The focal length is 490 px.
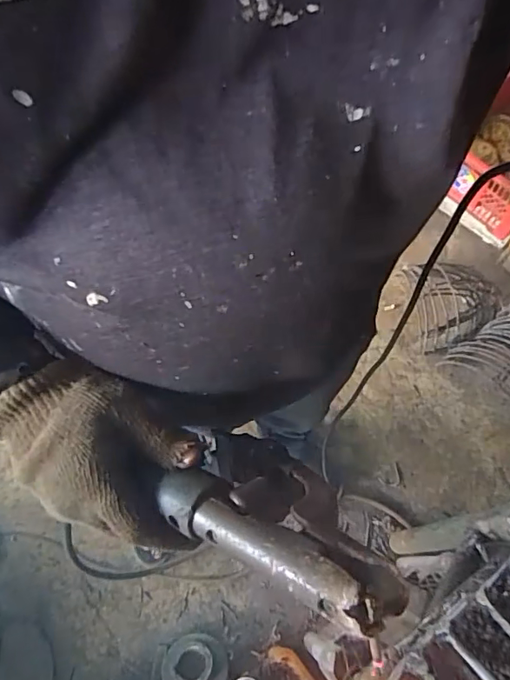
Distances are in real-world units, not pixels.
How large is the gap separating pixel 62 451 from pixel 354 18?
0.24 meters

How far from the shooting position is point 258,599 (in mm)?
1034

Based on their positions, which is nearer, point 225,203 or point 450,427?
point 225,203

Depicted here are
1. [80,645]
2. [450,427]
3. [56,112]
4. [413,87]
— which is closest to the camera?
[56,112]

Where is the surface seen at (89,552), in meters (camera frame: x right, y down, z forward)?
(-0.385, 0.493, 1.078)

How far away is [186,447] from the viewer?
10.99 inches

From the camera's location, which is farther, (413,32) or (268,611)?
(268,611)

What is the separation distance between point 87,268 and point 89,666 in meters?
1.06

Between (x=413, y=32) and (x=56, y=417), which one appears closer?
(x=413, y=32)

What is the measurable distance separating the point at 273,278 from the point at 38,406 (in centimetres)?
16.0

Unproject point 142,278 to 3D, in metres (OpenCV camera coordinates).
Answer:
(-0.054, -0.029, 0.234)

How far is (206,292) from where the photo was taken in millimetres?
239

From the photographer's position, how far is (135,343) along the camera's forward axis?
0.26 m

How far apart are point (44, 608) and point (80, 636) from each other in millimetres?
103

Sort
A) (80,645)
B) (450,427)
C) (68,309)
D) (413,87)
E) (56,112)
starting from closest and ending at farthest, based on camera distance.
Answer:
(56,112) → (413,87) → (68,309) → (80,645) → (450,427)

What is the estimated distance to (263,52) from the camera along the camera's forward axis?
0.624 feet

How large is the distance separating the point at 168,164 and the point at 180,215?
0.02m

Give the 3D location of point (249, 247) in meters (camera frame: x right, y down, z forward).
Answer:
(-0.003, -0.042, 0.232)

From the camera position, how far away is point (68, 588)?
3.427 feet

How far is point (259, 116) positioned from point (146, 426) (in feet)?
0.57

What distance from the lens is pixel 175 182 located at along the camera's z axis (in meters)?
0.21

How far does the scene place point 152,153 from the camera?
20.9 centimetres

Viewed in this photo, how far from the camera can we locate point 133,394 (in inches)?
11.56
